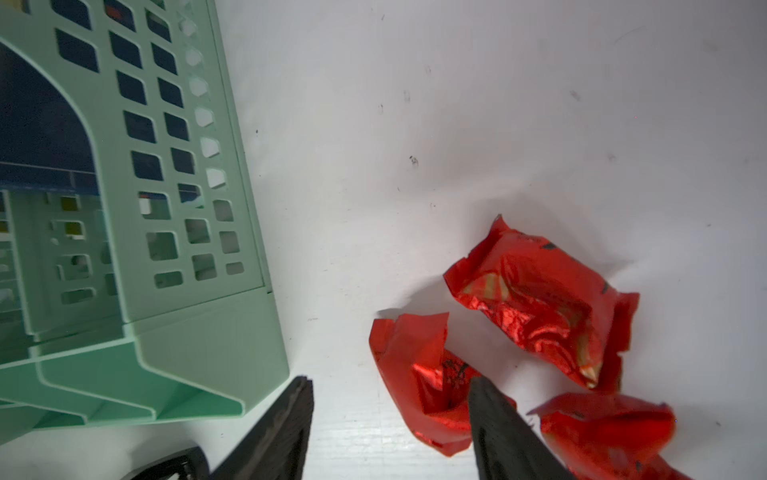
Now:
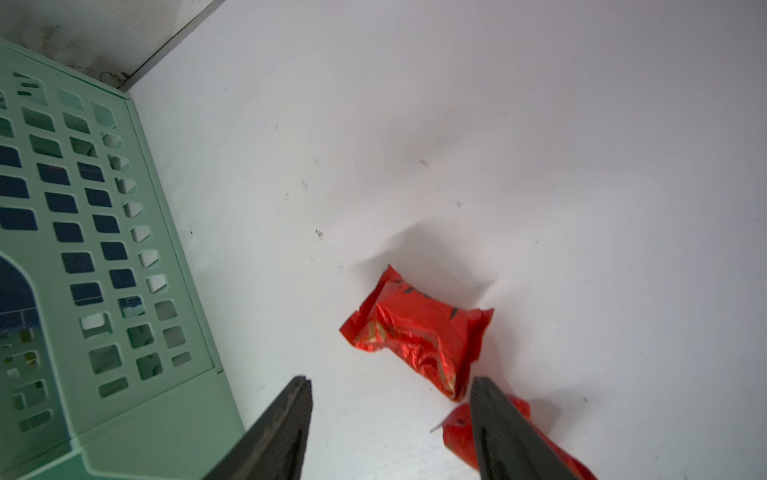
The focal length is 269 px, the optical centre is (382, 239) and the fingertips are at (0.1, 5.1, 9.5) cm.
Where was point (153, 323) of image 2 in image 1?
[210, 221]
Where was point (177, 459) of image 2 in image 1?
[224, 372]
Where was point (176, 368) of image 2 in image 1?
[229, 276]
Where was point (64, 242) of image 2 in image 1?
[126, 98]
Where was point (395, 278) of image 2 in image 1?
[513, 230]
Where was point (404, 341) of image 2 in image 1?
[521, 305]
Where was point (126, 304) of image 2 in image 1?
[185, 191]
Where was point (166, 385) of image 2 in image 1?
[218, 292]
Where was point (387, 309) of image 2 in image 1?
[515, 263]
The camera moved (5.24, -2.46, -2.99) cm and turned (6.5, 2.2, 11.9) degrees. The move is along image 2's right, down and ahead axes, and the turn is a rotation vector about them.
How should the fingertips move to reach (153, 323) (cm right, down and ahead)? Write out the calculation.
Match in image 1: (210, 221)
Lens distortion: small
Without the rotation = (210, 221) rotated by (-6.5, -2.2, -11.9) degrees = (197, 289)
Parallax in x = 197 − 153 = 44 px
Pixels from centre = 197 − 382 = -185 px
Depth = (focal length × move right − pixels from centre × move ahead) ÷ parallax = (269 × 5.24 − (-185) × (-2.99)) ÷ 44 = (1409.56 − 553.15) ÷ 44 = 856.41 ÷ 44 = 19.5 cm
Right of the camera ≈ -16.7 cm
Down from the camera ≈ 5.7 cm
Offset = (right, down, depth) − fingertips = (-16.7, 5.7, 19.5) − (0.1, 5.1, 9.5) = (-16.8, 0.6, 10.0) cm
Between the fingers? no
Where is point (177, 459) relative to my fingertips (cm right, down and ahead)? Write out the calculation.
Match in image 1: (224, 372)
Lens distortion: small
Without the rotation = (224, 372) rotated by (-6.5, -2.2, -11.9) degrees = (235, 451)
Parallax in x = 235 − 177 = 58 px
Pixels from centre = 235 − 382 = -147 px
Depth = (focal length × move right − pixels from centre × move ahead) ÷ parallax = (269 × 5.24 − (-147) × (-2.99)) ÷ 58 = (1409.56 − 439.53) ÷ 58 = 970.03 ÷ 58 = 16.7 cm
Right of the camera ≈ -12.8 cm
Down from the camera ≈ 12.8 cm
Offset = (right, down, depth) − fingertips = (-12.8, 12.8, 16.7) − (0.1, 5.1, 9.5) = (-12.9, 7.7, 7.2) cm
Between the fingers? no
